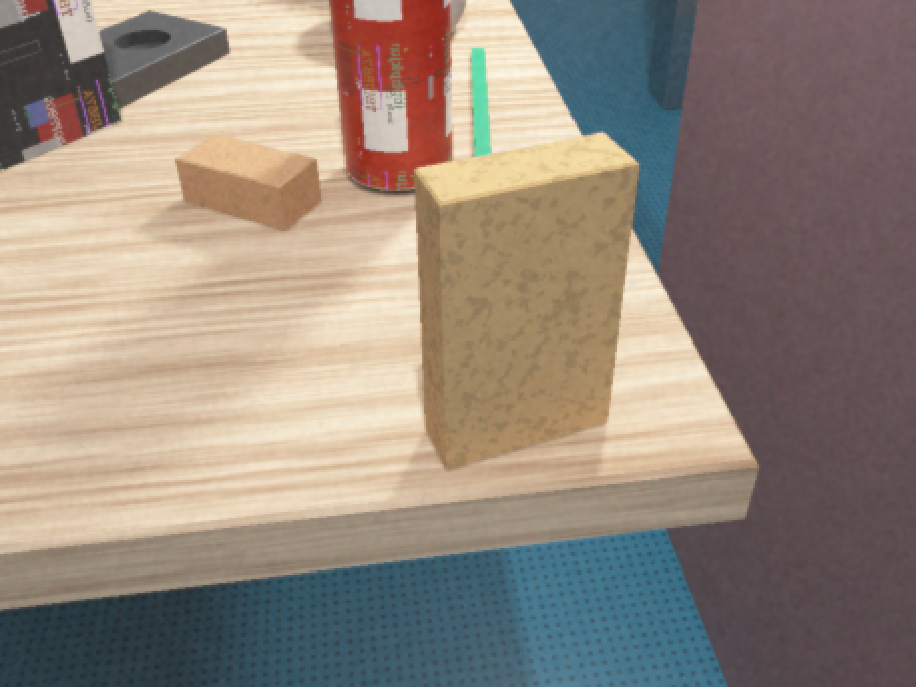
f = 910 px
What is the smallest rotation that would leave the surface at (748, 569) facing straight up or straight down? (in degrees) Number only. 90
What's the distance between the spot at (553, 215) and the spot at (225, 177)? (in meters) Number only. 0.206
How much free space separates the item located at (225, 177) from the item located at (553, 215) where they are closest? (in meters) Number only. 0.140
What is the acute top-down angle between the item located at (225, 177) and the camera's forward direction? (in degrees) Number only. 63
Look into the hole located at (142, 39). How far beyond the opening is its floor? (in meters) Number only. 0.008
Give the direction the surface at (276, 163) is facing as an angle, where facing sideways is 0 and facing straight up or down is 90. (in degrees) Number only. 90
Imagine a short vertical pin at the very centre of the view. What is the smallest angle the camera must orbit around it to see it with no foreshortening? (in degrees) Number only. 40
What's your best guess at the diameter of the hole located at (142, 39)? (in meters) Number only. 0.033
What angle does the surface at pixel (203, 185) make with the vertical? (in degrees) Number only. 0
